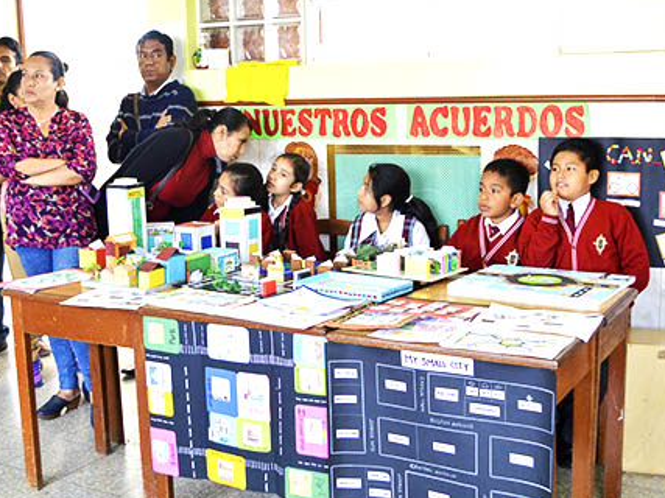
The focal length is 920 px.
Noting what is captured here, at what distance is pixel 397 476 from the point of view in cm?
264

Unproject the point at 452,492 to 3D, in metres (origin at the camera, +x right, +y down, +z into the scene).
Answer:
(0.33, 0.68, 2.56)

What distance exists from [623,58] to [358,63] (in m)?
1.19

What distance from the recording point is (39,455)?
345cm

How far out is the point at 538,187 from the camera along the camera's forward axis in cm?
380

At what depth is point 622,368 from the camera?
10.3ft

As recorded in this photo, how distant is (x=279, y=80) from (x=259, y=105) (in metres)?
0.19

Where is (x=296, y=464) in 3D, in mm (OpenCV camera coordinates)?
(-108, 650, 2778)

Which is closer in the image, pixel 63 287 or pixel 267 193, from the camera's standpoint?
pixel 63 287

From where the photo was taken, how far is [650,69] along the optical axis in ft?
11.6

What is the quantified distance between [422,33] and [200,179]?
134 cm

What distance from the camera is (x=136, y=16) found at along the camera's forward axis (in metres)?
5.03

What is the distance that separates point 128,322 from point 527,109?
6.02 feet

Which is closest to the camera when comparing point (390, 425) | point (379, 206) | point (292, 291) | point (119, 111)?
point (390, 425)

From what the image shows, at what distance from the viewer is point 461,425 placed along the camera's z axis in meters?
2.50

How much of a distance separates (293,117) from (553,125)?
1.24 meters

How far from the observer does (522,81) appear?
3787mm

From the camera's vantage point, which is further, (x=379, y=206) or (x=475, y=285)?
(x=379, y=206)

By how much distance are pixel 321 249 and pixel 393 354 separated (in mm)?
1665

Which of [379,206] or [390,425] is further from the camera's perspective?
[379,206]

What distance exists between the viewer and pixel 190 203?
15.2ft

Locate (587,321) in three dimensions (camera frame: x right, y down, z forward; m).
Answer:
(0.72, 0.20, 2.62)

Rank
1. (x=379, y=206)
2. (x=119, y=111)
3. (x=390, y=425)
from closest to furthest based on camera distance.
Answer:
(x=390, y=425)
(x=379, y=206)
(x=119, y=111)
